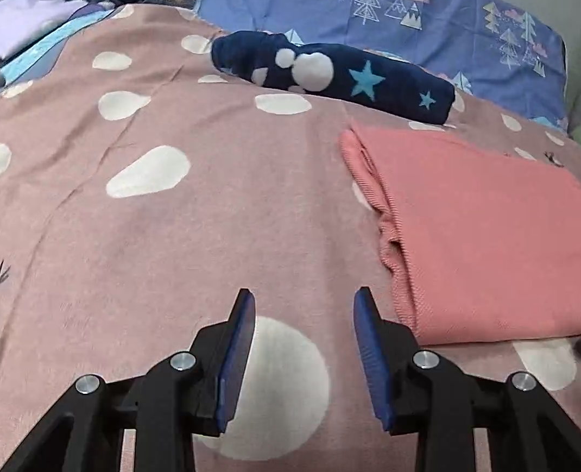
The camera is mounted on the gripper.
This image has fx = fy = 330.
Quick one: depth of the point at x=446, y=434? Answer in a sentence.
The distance from the camera to the point at x=446, y=434 is 5.1 cm.
How far is the pink spotted blanket at x=138, y=240 from where the picture was taken? Answer in a sentence.
The distance between the lens and the pink spotted blanket at x=138, y=240 is 19.4 cm.
Estimate depth: the folded salmon garment at x=491, y=235. Answer in a sentence.
The camera's distance to the folded salmon garment at x=491, y=235 comes out to 25.0 cm.
Please estimate how far the point at x=160, y=82 lies from the point at x=419, y=262. Answer in a sentence.
Measured point to point, the point at x=160, y=82 and the point at x=419, y=262 are 40.8 cm apart.
